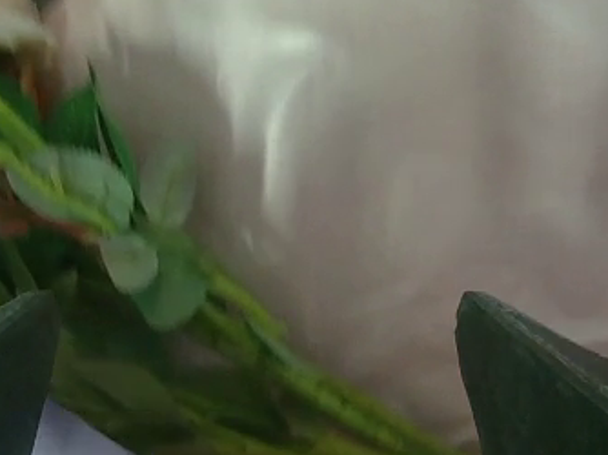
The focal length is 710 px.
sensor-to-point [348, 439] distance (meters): 0.228
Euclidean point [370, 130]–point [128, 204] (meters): 0.077
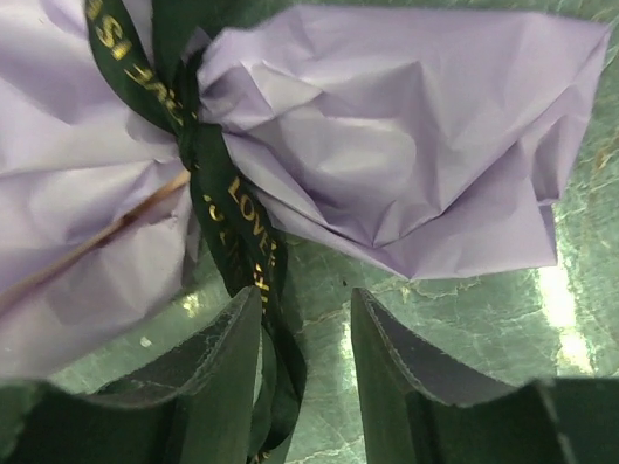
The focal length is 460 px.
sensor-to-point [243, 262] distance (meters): 0.189
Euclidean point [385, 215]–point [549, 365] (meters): 0.099
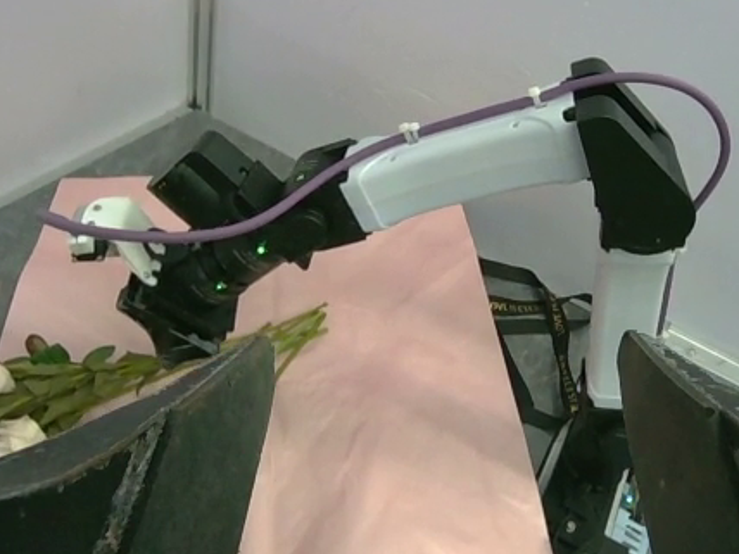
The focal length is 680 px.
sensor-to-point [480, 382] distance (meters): 0.778
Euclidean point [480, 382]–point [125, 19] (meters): 0.664
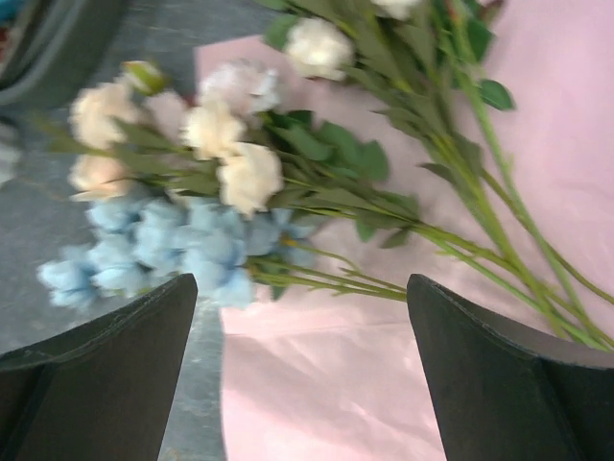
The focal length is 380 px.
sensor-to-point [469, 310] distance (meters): 0.102
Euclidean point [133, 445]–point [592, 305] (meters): 0.331
